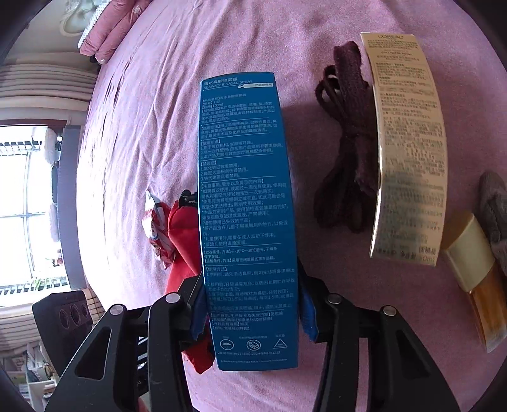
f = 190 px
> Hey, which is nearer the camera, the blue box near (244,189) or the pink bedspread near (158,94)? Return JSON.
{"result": "blue box"}
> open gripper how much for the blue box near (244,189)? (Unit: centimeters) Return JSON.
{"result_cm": 4.5}
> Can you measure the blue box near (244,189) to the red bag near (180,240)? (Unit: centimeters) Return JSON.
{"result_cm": 7.3}
